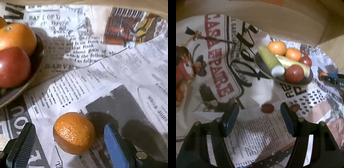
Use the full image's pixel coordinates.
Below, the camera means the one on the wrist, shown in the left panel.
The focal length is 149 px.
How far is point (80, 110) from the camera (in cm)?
15.7
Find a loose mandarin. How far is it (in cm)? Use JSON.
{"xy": [74, 133], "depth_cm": 11.3}
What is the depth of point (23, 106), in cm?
16.4
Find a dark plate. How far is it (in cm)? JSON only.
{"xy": [3, 98], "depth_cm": 15.1}
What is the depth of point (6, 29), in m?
0.177
